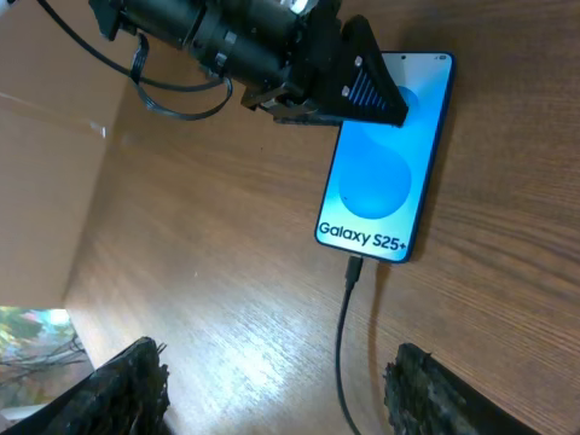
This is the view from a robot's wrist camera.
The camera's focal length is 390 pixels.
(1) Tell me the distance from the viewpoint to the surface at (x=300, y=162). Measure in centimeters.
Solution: Approximately 38.7 centimeters.
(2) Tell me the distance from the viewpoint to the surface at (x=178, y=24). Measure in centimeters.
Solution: Approximately 22.1 centimeters.
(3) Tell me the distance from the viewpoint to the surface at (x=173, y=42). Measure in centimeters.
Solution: Approximately 23.2 centimeters.
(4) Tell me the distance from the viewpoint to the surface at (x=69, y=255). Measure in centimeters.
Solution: Approximately 82.7 centimeters.
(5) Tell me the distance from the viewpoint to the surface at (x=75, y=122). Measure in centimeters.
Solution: Approximately 77.3 centimeters.
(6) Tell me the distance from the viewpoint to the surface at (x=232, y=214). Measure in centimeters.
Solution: Approximately 45.1 centimeters.
